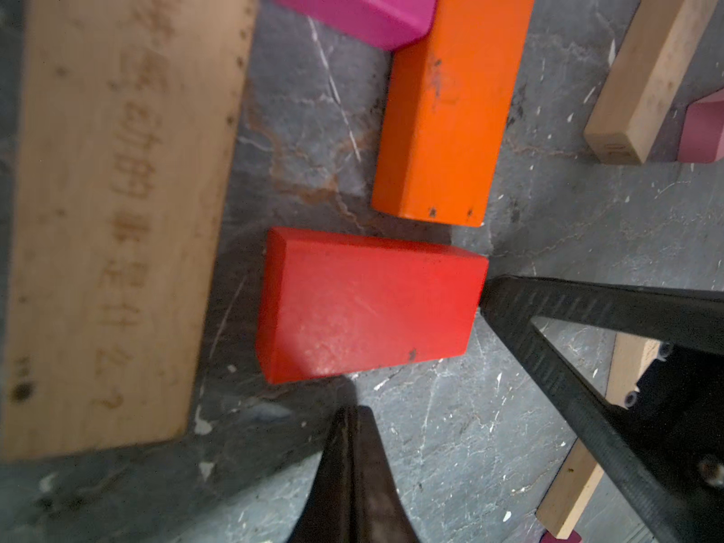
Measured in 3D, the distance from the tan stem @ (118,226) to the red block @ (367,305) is 5 cm.
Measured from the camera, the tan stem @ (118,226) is 4 cm away.
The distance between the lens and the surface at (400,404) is 11 cm.
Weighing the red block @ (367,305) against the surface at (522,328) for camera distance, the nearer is the red block @ (367,305).
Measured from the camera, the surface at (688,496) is 8 cm away.
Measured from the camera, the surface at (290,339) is 6 cm away.
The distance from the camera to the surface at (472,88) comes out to 7 cm.
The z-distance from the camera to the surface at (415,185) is 7 cm.
